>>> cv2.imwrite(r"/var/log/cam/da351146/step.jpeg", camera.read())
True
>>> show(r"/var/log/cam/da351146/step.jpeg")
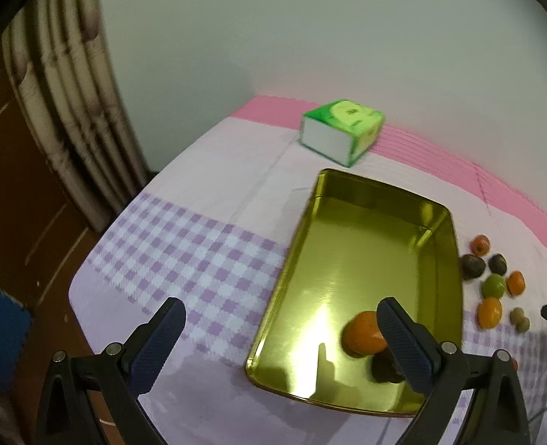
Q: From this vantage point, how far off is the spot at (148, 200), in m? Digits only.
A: 0.296
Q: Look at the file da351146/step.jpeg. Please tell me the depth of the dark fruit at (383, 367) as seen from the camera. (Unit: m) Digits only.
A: 0.163
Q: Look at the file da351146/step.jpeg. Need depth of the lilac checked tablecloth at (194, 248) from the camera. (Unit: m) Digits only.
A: 0.247
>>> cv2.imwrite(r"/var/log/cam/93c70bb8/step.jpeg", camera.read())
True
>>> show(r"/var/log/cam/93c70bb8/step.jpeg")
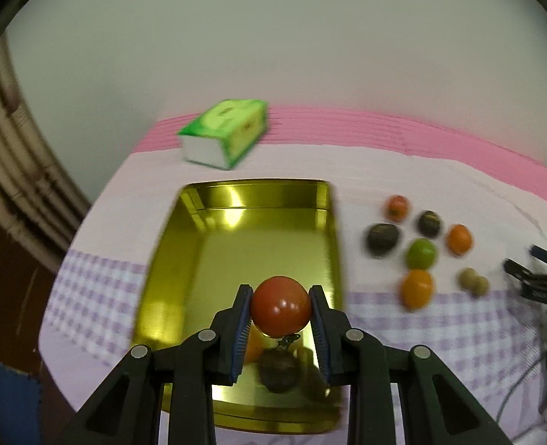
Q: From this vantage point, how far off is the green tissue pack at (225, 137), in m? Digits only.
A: 0.300
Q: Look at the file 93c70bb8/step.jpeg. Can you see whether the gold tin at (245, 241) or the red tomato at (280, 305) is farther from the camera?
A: gold tin
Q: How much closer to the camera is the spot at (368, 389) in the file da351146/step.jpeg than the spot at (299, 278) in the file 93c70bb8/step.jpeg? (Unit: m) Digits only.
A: 0.072
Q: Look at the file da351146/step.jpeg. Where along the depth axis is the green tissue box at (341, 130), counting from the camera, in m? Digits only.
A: 0.304
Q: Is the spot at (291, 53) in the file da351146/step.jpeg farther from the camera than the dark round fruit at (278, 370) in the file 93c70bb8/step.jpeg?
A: Yes.
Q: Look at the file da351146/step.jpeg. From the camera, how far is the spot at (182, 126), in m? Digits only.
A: 0.717
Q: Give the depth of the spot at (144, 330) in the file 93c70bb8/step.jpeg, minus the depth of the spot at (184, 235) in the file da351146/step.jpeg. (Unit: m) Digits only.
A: -0.091
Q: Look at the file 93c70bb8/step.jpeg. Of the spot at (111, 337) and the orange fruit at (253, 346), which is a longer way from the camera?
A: spot at (111, 337)
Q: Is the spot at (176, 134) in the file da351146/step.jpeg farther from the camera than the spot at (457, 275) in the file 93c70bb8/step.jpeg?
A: Yes.
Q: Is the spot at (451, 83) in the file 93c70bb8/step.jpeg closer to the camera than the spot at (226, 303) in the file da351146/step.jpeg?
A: No.
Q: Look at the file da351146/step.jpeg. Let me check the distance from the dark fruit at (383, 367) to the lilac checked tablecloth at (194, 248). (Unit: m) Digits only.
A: 0.234
